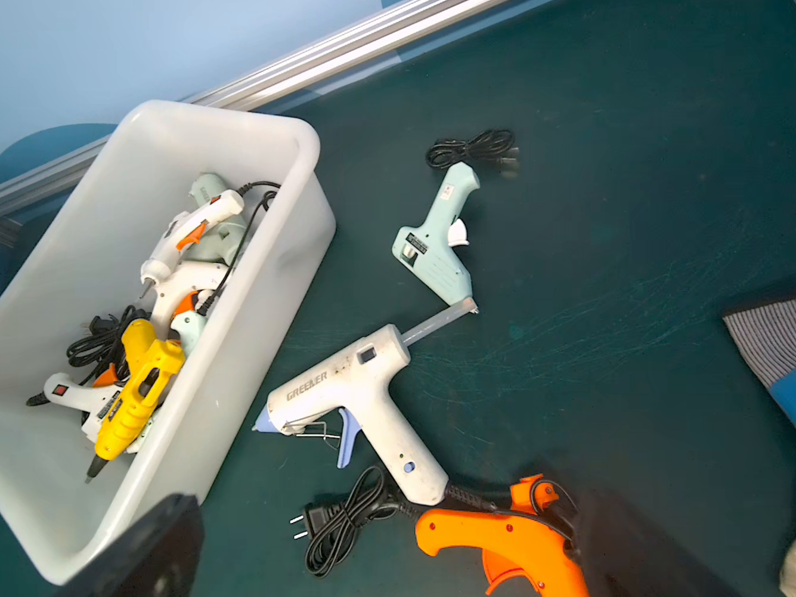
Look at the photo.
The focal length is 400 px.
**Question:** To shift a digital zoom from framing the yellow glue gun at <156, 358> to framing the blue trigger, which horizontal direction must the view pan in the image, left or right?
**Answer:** Right

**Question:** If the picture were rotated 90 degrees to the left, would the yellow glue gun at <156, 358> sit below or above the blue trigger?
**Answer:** Below

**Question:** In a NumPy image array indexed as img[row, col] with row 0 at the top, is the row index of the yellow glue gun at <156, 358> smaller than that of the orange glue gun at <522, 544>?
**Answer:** Yes

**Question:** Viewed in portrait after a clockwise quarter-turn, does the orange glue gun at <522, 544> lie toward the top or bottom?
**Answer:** Bottom

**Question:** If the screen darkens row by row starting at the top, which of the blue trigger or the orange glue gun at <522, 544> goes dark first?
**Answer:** The blue trigger

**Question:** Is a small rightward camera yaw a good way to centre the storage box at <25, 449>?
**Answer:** No

